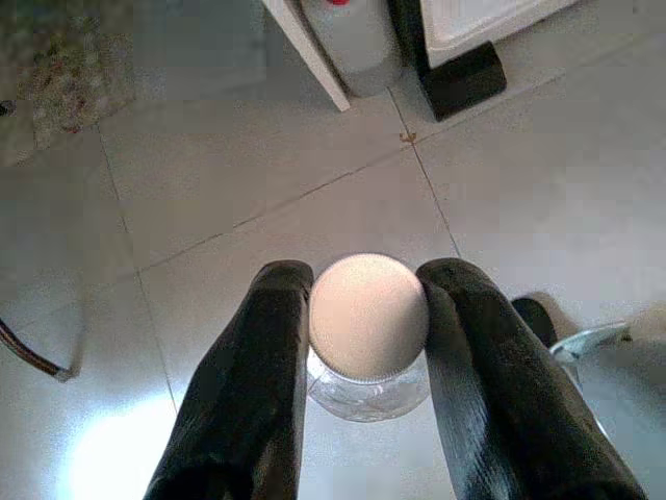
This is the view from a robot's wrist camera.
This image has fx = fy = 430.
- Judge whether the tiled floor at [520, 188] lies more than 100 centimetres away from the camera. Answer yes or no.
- No.
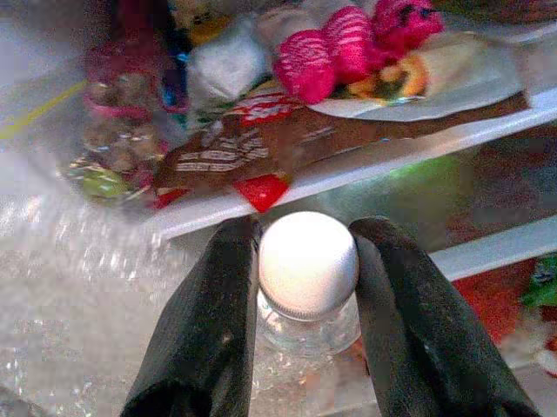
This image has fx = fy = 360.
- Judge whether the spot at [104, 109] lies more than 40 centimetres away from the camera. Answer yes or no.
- No.
